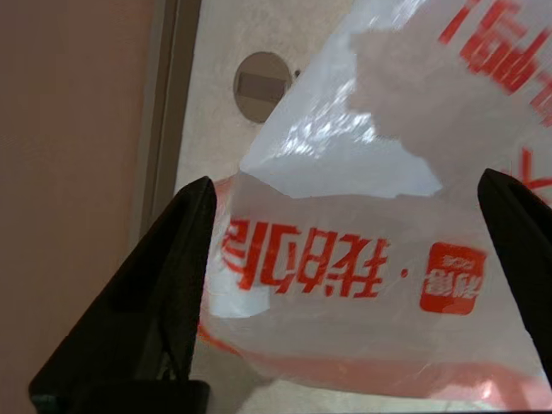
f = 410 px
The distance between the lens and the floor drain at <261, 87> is 34.9 cm.
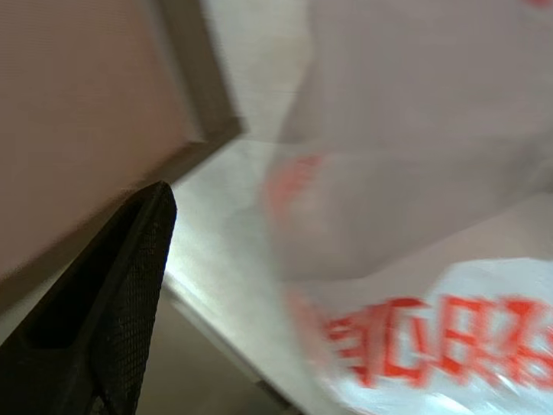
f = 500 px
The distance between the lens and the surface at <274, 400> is 93.6 cm.
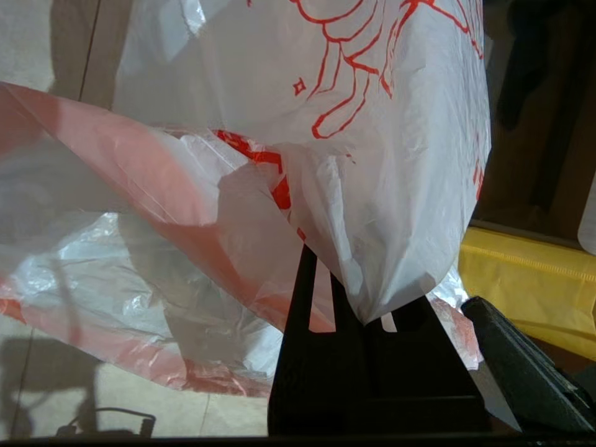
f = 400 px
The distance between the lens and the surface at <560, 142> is 106.2 cm.
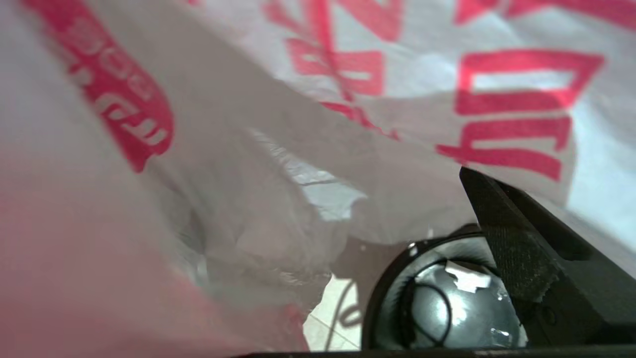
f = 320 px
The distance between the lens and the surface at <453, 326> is 50.7 cm.
